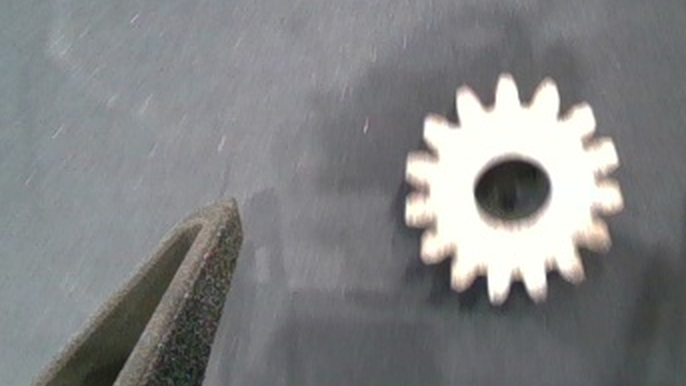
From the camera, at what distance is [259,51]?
15.5 cm

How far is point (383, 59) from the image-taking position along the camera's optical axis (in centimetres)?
15.1

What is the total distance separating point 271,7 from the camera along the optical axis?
0.504ft

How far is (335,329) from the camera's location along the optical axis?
0.162 m

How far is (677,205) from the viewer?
14.3 centimetres

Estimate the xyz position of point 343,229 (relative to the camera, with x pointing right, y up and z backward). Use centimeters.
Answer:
(0.0, -0.9, -15.8)

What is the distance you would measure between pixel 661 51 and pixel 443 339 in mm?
84

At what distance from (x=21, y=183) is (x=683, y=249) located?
0.528ft

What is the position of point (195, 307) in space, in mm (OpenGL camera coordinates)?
(-23, -18, -103)

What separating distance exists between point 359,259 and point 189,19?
6.8 cm

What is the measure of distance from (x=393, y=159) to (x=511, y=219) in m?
0.031

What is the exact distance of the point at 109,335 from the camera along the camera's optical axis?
92 millimetres

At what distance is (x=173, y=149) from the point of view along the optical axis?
162 millimetres

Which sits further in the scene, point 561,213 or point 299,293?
point 299,293

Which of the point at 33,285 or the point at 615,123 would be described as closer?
the point at 615,123

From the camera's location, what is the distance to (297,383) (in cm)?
16.6

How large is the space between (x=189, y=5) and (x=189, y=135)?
0.029 m

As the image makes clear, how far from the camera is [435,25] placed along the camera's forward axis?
148 millimetres

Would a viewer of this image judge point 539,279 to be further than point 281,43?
No

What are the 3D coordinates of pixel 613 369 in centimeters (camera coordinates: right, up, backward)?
(6.7, -4.3, -15.1)

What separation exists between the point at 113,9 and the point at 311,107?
0.165ft
